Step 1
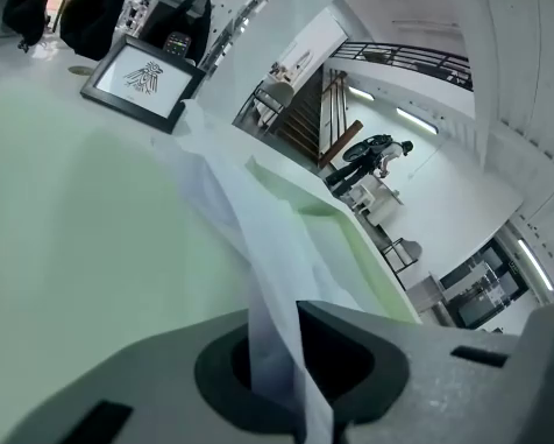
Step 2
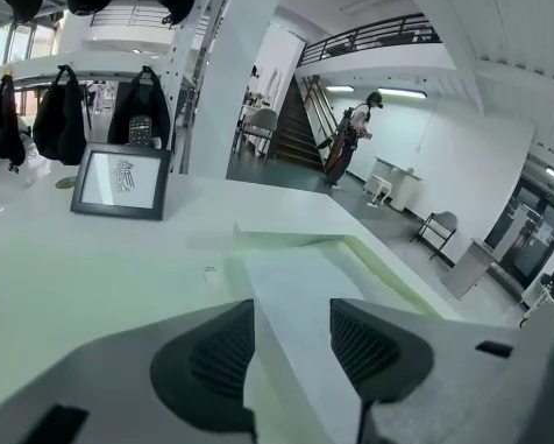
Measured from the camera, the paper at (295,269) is 0.8 ft away.
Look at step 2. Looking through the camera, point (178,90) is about 1.1 ft away.
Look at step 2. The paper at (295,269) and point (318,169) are 11.2 ft apart.
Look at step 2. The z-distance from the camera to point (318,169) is 11.0 ft.
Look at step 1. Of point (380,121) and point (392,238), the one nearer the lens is point (392,238).
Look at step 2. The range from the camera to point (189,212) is 0.9 ft.
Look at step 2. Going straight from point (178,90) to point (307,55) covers 19.8 ft.
